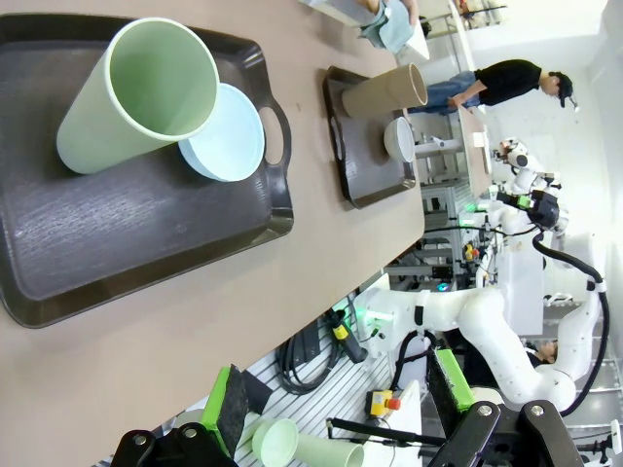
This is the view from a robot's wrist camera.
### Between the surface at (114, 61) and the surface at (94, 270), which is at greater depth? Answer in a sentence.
Of the two, the surface at (114, 61) and the surface at (94, 270), the farther is the surface at (94, 270).

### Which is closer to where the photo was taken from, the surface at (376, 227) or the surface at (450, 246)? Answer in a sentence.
When the surface at (376, 227) and the surface at (450, 246) are compared by distance to the camera, the closer is the surface at (376, 227).

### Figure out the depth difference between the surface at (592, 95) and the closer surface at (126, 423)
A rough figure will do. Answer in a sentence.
From the viewpoint, the surface at (592, 95) is farther than the surface at (126, 423) by approximately 271 cm.

